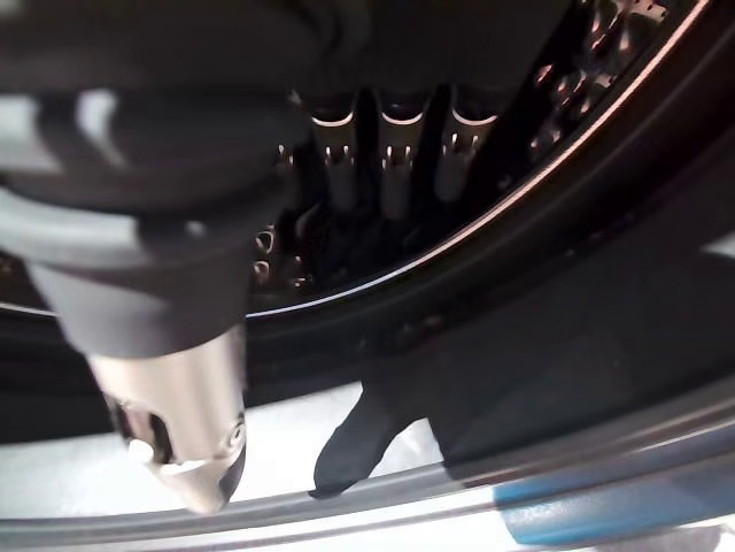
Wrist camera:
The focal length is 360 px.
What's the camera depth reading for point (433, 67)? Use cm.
approximately 7.3cm
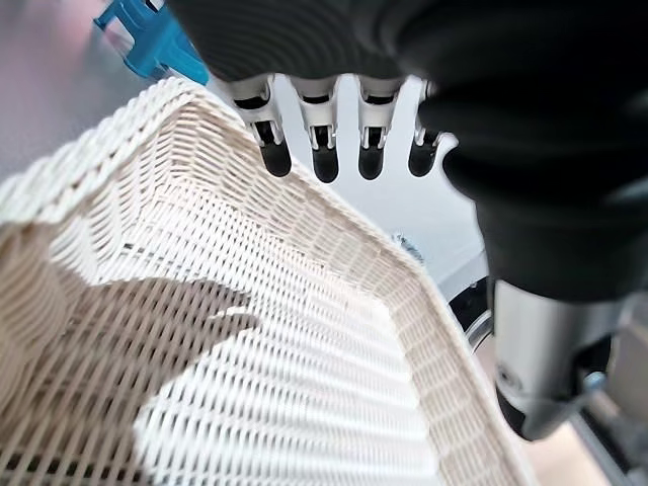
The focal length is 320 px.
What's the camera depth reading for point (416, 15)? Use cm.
approximately 4.9cm
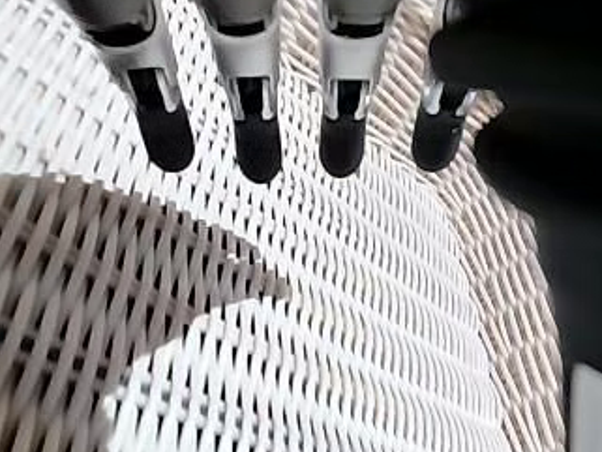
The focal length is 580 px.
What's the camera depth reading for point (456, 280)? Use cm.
approximately 28.8cm
